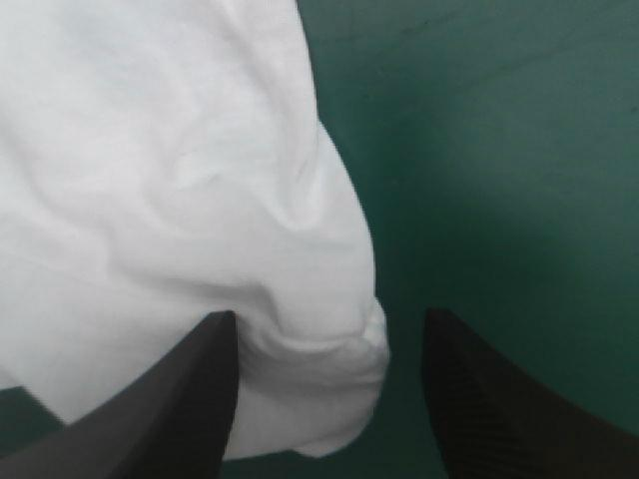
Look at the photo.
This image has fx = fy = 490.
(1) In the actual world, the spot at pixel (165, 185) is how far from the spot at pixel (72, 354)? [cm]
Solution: 5.3
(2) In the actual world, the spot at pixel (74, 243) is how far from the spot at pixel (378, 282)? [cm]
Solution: 8.3
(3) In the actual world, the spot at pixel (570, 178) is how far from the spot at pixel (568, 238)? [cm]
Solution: 1.5
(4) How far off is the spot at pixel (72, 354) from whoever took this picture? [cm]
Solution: 13.5
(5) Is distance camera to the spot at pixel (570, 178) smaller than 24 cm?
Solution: Yes.
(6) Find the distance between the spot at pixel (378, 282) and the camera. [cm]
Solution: 13.7
